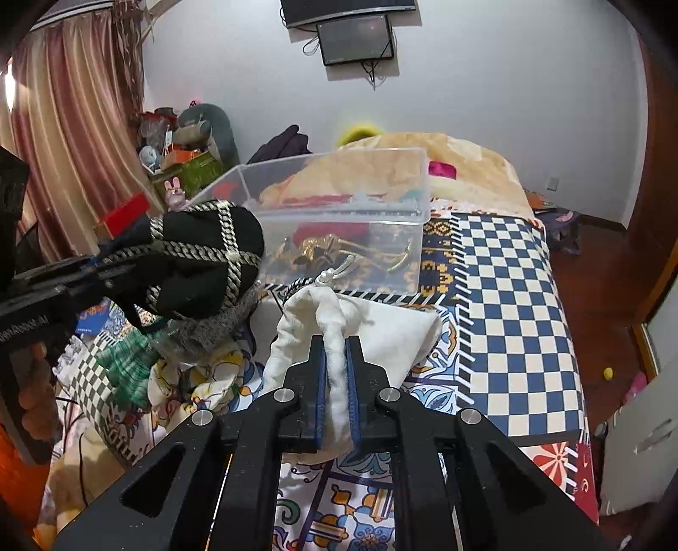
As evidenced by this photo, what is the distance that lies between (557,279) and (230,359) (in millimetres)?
1432

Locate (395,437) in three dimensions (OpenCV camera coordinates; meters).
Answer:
(0.019, 0.045, 0.065)

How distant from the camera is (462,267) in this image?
213 mm

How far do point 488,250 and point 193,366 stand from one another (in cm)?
27.6

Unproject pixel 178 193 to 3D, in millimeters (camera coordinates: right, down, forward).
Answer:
(-684, -392, 981)

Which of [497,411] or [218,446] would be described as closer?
[218,446]

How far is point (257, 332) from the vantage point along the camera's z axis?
20.3cm

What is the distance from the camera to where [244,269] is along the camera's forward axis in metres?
0.147

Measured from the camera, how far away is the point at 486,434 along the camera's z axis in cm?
5.5

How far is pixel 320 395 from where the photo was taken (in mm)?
82

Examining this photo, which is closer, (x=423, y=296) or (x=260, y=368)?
(x=260, y=368)

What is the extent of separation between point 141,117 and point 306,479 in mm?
2365

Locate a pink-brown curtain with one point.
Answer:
(71, 126)

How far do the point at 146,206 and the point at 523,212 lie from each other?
4.779 ft

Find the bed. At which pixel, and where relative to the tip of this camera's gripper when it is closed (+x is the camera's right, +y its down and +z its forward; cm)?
(508, 296), offset (14.4, -2.4, 4.9)

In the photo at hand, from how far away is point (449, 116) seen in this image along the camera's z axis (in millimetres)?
1168

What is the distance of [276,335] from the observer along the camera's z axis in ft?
0.651

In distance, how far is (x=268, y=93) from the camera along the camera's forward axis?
132.6cm

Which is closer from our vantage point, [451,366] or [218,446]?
[218,446]
